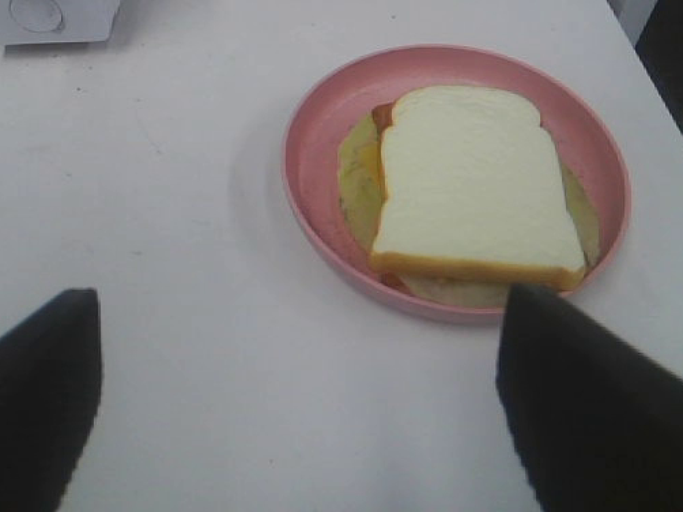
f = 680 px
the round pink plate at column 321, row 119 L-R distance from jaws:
Right 22 millimeters
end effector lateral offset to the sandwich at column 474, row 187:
Right 102 millimeters
